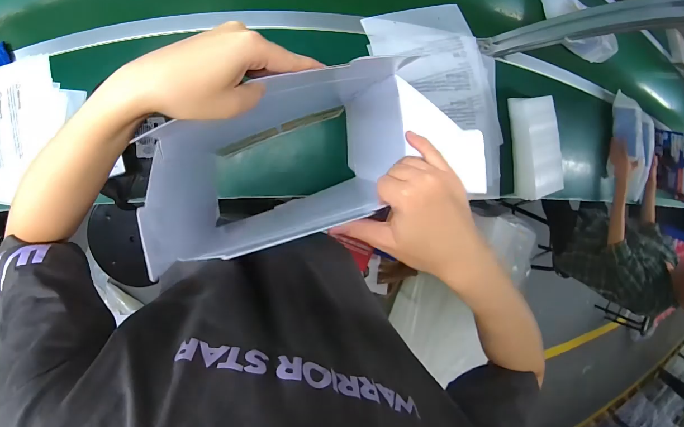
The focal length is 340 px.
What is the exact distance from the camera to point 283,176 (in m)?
0.646

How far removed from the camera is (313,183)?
2.046 ft

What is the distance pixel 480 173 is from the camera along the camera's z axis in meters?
0.309

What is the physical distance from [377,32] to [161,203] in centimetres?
59.2

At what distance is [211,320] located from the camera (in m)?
0.264

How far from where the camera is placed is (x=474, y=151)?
30.6 centimetres

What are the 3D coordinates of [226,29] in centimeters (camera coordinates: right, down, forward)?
(-7.1, -12.6, 19.8)

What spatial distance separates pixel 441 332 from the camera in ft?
4.409

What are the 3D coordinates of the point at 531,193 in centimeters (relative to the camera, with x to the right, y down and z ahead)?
(49.4, -5.6, 78.8)

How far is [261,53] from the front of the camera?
21.6 cm

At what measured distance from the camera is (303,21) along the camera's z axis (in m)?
0.614

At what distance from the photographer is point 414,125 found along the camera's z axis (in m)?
0.323

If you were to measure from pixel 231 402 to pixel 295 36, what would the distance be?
2.100 feet

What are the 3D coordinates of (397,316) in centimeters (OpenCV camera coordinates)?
(29.0, 50.1, 164.5)

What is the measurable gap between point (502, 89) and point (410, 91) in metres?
0.606

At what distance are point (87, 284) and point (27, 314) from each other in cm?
8.9
